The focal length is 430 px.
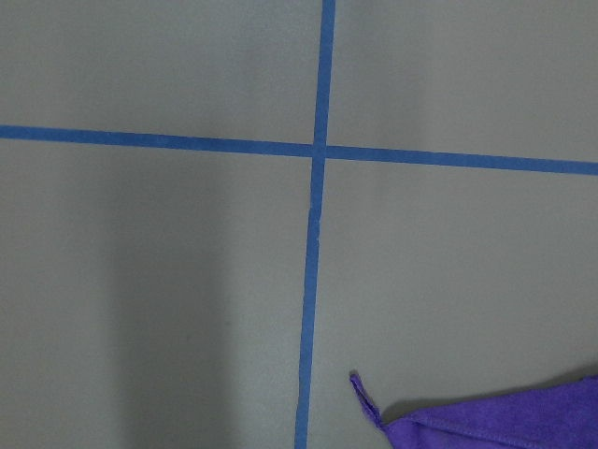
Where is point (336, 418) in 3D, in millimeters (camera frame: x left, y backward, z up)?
(-30, -349, -158)

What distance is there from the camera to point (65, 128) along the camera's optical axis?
0.328m

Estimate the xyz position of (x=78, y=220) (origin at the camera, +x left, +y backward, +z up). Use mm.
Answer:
(170, -332, 2)

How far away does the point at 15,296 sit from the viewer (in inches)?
13.17

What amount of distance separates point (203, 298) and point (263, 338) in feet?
0.185

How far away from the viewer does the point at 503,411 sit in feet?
1.132

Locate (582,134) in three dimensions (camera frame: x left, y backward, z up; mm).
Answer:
(-224, -341, 70)

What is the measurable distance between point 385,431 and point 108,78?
0.348 metres

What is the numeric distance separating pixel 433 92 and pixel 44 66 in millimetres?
297

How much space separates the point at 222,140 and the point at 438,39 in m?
0.184

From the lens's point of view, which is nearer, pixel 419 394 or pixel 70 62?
pixel 70 62

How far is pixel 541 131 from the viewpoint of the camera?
0.340 m

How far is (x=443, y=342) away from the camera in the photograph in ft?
1.143

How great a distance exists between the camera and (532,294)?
1.142 feet

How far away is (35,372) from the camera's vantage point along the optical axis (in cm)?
33.8

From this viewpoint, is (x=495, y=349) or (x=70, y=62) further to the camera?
(x=495, y=349)

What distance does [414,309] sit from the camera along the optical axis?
345mm

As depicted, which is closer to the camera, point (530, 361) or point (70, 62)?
point (70, 62)

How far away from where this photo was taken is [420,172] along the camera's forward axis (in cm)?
33.9

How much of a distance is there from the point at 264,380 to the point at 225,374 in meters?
0.031

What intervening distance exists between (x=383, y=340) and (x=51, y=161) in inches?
11.54
